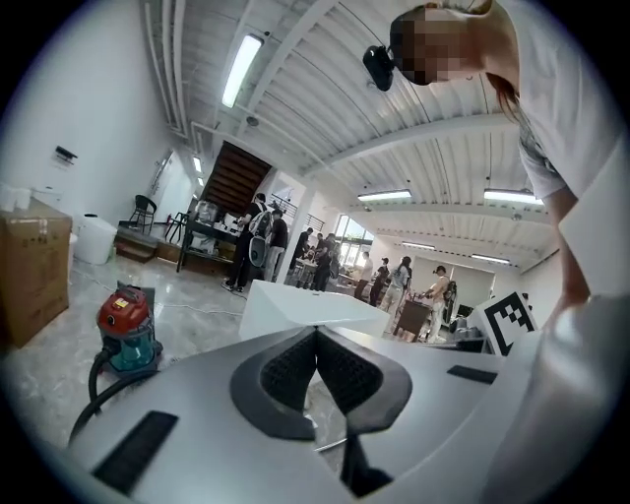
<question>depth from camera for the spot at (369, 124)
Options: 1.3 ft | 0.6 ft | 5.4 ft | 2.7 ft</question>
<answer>5.4 ft</answer>
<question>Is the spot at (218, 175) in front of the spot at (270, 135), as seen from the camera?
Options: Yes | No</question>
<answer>No</answer>
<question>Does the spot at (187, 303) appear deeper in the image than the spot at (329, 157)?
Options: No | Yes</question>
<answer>No</answer>
